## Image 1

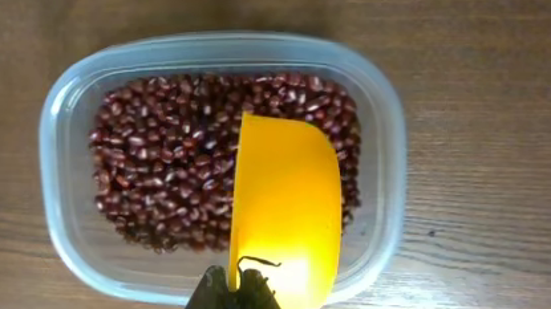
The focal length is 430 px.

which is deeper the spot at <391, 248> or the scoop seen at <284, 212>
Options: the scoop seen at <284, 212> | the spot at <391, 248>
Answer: the spot at <391, 248>
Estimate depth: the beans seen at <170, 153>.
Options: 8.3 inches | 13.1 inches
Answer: 8.3 inches
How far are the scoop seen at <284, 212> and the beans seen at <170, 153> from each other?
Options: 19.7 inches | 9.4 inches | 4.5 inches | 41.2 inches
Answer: 4.5 inches
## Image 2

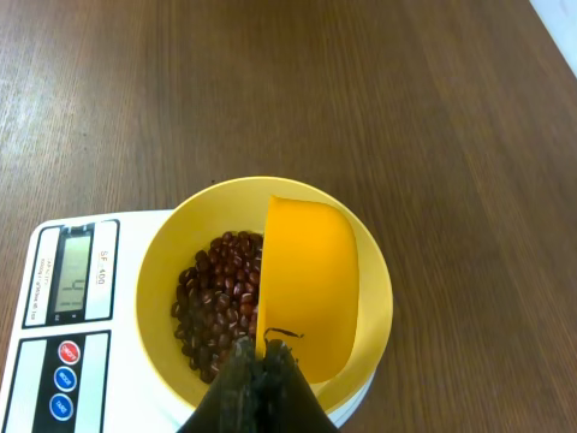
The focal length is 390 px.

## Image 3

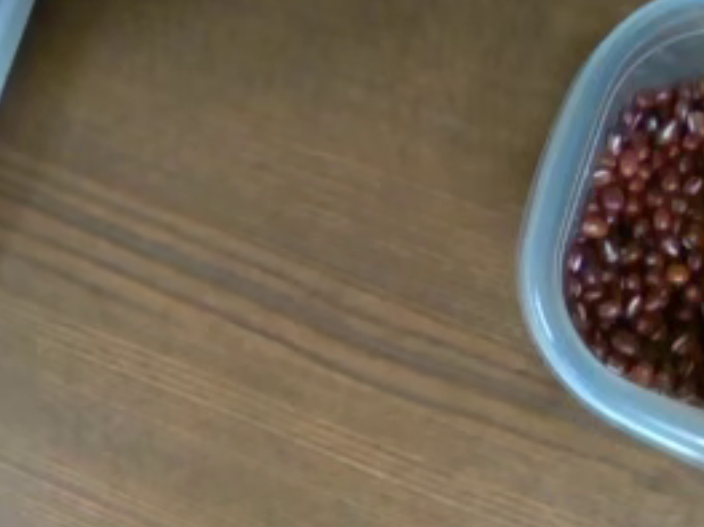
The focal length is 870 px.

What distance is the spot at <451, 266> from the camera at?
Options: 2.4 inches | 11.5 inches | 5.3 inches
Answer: 11.5 inches
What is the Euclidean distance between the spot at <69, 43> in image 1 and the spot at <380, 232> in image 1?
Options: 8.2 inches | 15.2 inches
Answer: 8.2 inches
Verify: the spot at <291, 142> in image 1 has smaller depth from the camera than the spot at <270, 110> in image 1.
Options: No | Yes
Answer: Yes
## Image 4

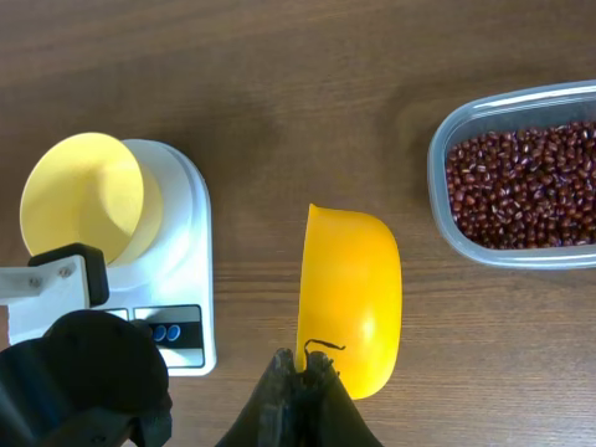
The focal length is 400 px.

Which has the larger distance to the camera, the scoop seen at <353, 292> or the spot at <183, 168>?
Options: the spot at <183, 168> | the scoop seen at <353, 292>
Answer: the spot at <183, 168>
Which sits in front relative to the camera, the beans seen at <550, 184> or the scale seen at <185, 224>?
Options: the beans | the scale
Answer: the beans
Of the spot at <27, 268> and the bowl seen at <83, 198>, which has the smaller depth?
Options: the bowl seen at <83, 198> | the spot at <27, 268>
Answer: the spot at <27, 268>
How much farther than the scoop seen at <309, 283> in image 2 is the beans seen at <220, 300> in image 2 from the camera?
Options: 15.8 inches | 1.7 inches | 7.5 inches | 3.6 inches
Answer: 3.6 inches
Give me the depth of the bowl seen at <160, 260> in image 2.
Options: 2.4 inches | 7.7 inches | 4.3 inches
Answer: 7.7 inches
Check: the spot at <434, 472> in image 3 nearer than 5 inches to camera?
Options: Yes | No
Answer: No
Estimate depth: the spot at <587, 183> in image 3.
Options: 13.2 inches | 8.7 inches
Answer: 8.7 inches
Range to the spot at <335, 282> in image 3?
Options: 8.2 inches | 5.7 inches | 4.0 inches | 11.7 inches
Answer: 11.7 inches
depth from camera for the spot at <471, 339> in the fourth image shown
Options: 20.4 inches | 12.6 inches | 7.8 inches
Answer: 12.6 inches
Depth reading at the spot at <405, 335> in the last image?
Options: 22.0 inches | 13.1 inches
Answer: 13.1 inches
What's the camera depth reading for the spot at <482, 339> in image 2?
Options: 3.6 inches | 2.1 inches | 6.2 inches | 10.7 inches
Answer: 10.7 inches
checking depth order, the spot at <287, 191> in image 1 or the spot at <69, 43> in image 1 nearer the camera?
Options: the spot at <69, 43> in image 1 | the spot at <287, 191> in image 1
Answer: the spot at <287, 191> in image 1
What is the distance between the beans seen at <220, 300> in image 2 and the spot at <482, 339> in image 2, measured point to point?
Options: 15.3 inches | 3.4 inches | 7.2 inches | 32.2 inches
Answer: 7.2 inches
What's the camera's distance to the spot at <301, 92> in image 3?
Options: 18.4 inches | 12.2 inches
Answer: 12.2 inches
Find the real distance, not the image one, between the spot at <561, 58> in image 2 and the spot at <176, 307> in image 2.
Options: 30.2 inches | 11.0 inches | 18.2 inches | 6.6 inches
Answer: 18.2 inches
